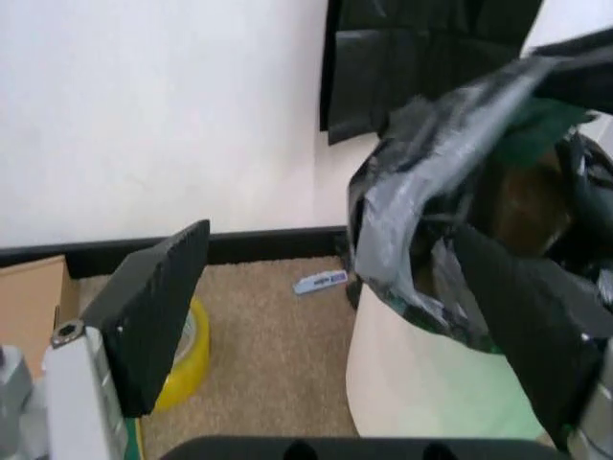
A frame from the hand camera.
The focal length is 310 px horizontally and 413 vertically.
What's the camera's distance to the white bin wall at x=421, y=383? -> 29.1 cm
What's the distance to pixel x=479, y=70 from the camera position? -> 47.0 cm
Give me the range from the camera to pixel x=161, y=227. -> 49.8 cm
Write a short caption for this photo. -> Gripper beside a lined waste bin
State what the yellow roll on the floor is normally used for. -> It is normally used for sticking things together or sealing packages.
I need to know which of pixel x=392, y=28 and pixel x=385, y=407 is farther from the camera. -> pixel x=392, y=28
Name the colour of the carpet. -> Brownish beige
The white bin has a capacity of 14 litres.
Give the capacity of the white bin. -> 14 litres
